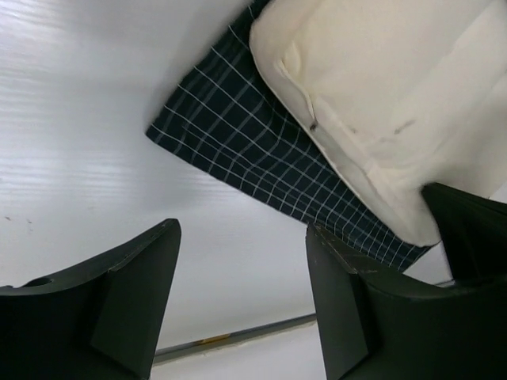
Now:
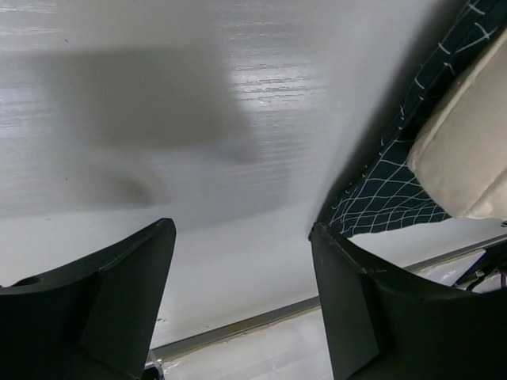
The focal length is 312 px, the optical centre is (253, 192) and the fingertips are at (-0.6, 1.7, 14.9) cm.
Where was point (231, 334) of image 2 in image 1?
[207, 349]
